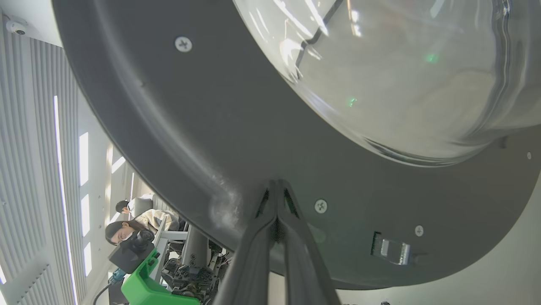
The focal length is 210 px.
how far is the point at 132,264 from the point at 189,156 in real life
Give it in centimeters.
16.7cm

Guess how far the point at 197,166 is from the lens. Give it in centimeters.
10.8cm

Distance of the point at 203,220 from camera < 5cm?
nope

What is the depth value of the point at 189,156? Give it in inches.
4.2in

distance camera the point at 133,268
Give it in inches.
7.7in

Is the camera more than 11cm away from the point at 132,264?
yep

